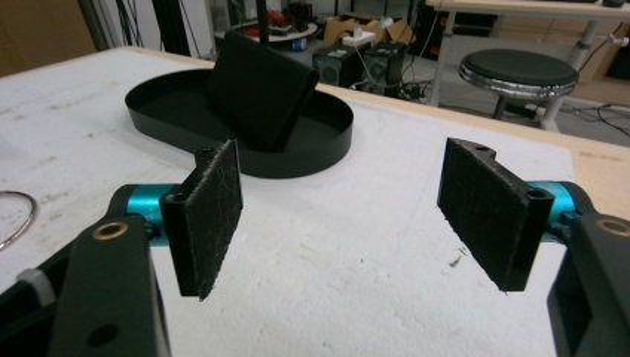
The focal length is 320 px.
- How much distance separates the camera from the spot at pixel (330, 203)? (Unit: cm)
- ~27.8 cm
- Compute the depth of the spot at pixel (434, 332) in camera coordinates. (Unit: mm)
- ~187 mm
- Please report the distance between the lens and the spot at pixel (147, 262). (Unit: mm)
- ~61 mm
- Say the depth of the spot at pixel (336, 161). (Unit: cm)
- ~32.3 cm
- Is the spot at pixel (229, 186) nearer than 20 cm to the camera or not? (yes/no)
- yes
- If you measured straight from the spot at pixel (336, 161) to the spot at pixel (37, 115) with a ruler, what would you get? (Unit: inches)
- ~15.8 in
